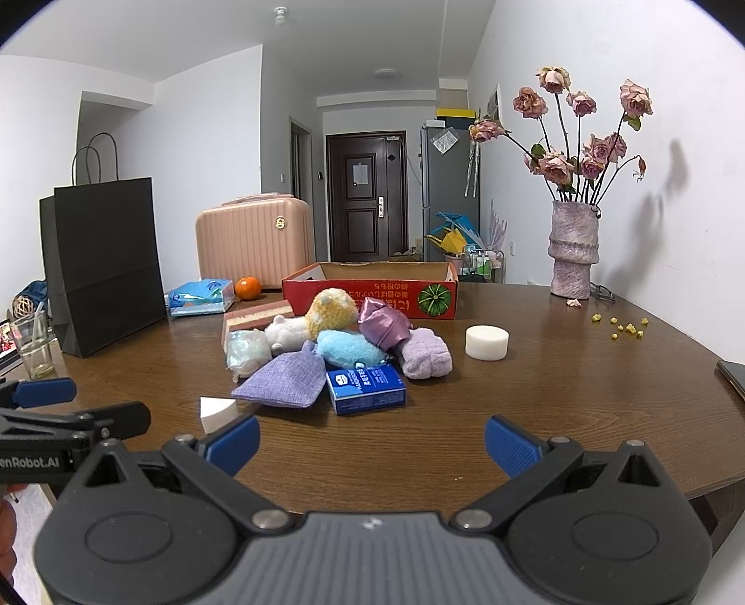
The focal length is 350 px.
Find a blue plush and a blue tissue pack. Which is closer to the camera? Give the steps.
Blue plush: at (345, 349), depth ≈ 40.1 cm
Blue tissue pack: at (363, 389), depth ≈ 34.3 cm
Depths: 34.3 < 40.1
Closer: blue tissue pack
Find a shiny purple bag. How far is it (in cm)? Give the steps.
Location: (384, 324)
Opposite edges: (360, 312), (404, 338)
Size in the image = √((404 − 360)² + (338 − 312)²) = 51 px
Real size ≈ 6.2 cm
Distance = focal length × real size ÷ size in the image = 350 × 6.2 ÷ 51 = 42.5 cm
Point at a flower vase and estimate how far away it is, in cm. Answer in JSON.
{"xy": [572, 248], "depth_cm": 71.5}
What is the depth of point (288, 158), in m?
3.389
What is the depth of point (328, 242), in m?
5.097
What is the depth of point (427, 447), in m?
0.292
